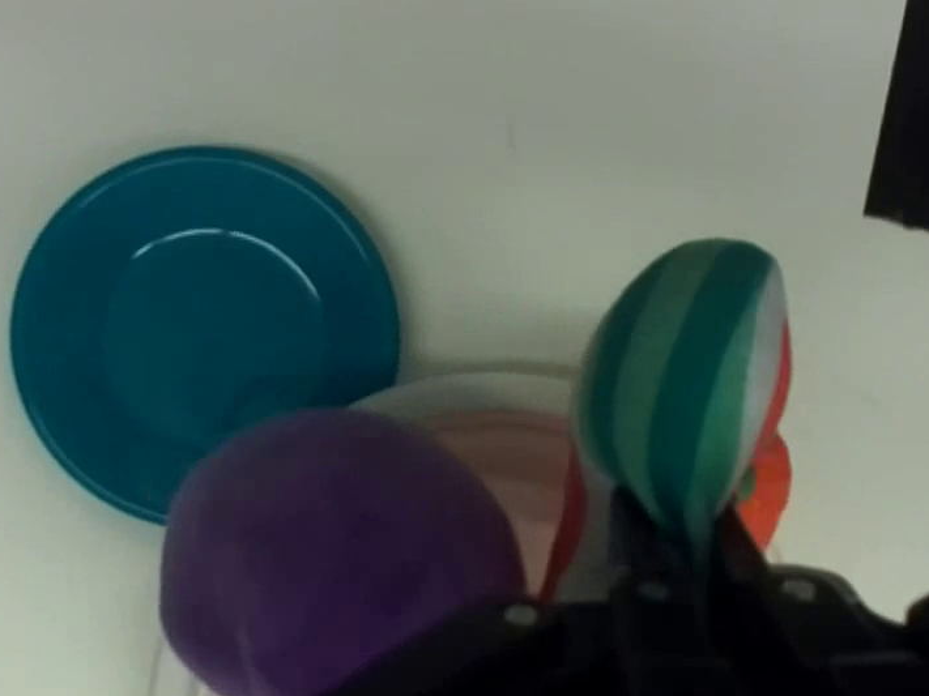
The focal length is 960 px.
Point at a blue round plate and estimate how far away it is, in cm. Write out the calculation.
Location: (170, 308)
Endpoints: (27, 410), (352, 216)
Size in pixels = √((352 - 27)² + (410 - 216)²) = 378 px
Physical size ≈ 9.8 cm
Distance from the camera = focal length · physical size / size in pixels = 960 · 9.8 / 378 = 24.9 cm
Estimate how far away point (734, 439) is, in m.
0.155
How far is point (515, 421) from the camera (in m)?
0.270
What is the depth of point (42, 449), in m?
0.256
